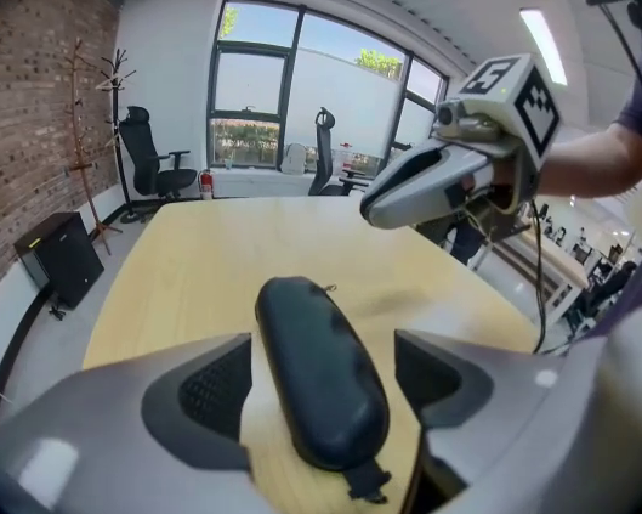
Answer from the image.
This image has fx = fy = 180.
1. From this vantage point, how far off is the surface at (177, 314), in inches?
The camera is 6.6 in from the surface at (177, 314).
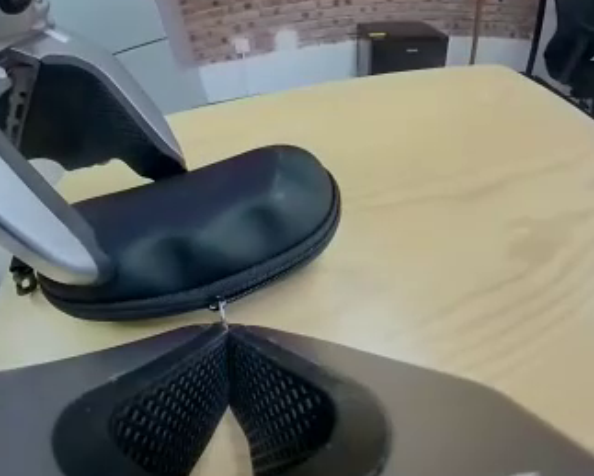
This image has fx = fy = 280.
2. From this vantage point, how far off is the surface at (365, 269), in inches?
The camera is 6.3 in from the surface at (365, 269).
